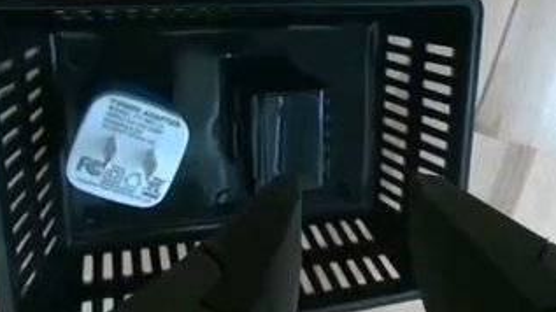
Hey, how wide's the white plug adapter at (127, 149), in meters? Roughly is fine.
0.03
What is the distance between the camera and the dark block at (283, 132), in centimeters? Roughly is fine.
21
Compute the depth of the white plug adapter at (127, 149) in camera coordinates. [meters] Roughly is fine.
0.18
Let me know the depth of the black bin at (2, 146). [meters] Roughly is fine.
0.16
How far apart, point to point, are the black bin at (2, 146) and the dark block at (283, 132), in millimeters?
93
